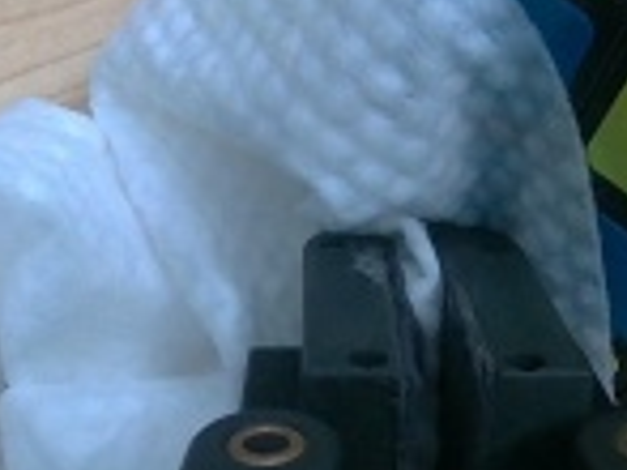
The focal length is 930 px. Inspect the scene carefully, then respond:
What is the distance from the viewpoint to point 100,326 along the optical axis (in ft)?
0.334

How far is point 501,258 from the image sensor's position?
3.37 inches

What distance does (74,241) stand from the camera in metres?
0.103

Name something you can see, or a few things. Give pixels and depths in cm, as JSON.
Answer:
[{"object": "white paper towel", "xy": [121, 314], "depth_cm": 10.2}]

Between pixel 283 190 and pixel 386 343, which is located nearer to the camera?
pixel 386 343

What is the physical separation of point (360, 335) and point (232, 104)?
3.3 cm

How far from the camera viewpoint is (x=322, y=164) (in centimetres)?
9.1

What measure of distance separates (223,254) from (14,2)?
59 millimetres

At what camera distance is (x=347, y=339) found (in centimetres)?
7.5

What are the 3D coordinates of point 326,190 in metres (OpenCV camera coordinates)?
(0.001, -0.004, 0.092)

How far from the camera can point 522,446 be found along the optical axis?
0.071 metres

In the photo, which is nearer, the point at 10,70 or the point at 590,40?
the point at 590,40

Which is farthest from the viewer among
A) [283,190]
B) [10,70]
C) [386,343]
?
[10,70]

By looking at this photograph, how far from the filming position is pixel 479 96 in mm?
86

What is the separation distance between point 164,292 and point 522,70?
0.046m

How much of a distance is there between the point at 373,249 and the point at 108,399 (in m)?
0.033

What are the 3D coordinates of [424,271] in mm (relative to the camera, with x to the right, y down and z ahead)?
(10, 3, 88)

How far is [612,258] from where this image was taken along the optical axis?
0.298 ft
